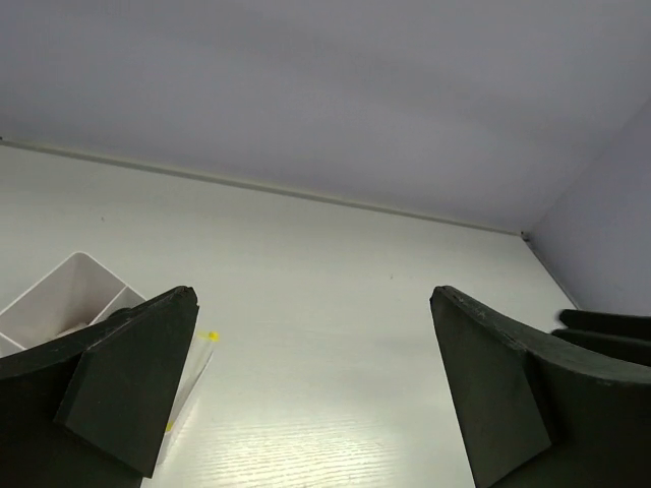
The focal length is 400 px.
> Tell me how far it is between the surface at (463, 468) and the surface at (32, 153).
About 744 mm
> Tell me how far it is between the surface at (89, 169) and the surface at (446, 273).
About 634 mm
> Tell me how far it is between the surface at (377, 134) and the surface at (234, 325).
About 455 mm
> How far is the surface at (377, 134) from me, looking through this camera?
About 754 mm
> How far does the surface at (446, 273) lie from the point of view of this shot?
About 751 mm
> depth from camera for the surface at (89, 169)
About 614 mm
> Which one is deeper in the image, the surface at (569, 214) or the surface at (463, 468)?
The surface at (569, 214)
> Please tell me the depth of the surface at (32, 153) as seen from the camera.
About 595 mm
